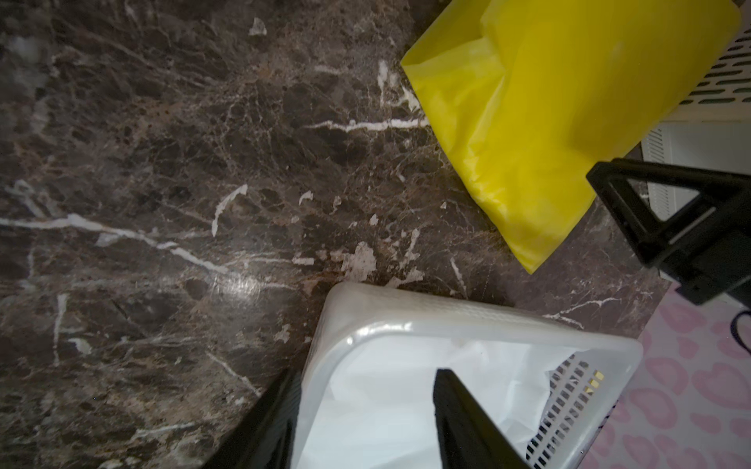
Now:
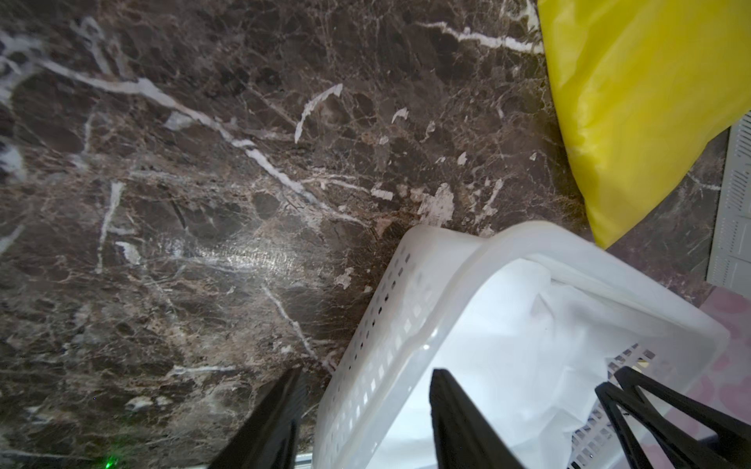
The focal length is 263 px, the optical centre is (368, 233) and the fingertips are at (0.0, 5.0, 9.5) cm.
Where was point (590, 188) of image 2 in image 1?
[500, 226]
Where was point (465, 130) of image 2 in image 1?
[371, 197]
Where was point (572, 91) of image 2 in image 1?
[457, 156]
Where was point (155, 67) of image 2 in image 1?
[80, 204]
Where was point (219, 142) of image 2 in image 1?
[145, 248]
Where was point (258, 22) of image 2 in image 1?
[162, 155]
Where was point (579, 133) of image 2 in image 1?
[473, 186]
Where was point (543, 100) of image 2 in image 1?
[441, 160]
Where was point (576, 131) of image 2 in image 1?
[471, 185]
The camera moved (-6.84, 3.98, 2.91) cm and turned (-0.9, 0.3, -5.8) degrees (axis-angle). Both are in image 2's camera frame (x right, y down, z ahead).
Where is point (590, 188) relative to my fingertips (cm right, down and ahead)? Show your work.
Same point in image 1: (500, 226)
Lens distortion: small
Corrected for the turn = (500, 226) rotated by (0.9, -0.3, 5.8) degrees = (499, 235)
Disparity in x = 499 - 590 = -91 px
Pixels from centre = 499 - 368 = 131 px
Depth = (focal length × move right - pixels from centre × move ahead) / disparity = (263 × (-6.84) - 131 × 2.91) / (-91) = (-1798.92 - 381.21) / (-91) = -2180.13 / (-91) = 24.0 cm
Right of the camera ≈ 20.3 cm
Down from the camera ≈ -3.9 cm
From the fingertips = (right, down, depth) - fingertips = (20.3, -3.9, 24.0) - (0.0, 5.0, 9.5) = (20.3, -8.9, 14.5) cm
Would closing now pinch that exact spot? no
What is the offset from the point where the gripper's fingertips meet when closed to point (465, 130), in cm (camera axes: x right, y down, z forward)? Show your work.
Same point in image 1: (371, 197)
Lens distortion: small
Corrected for the turn = (371, 197) rotated by (0.9, -0.3, 5.8) degrees = (373, 193)
Disparity in x = 373 - 465 = -92 px
Pixels from centre = 373 - 368 = 5 px
Depth = (focal length × move right - pixels from centre × move ahead) / disparity = (263 × (-6.84) - 5 × 2.91) / (-92) = (-1798.92 - 14.55) / (-92) = -1813.47 / (-92) = 19.7 cm
Right of the camera ≈ 7.3 cm
Down from the camera ≈ -7.2 cm
From the fingertips = (right, down, depth) - fingertips = (7.3, -7.2, 19.7) - (0.0, 5.0, 9.5) = (7.3, -12.2, 10.2) cm
Would closing now pinch that exact spot? no
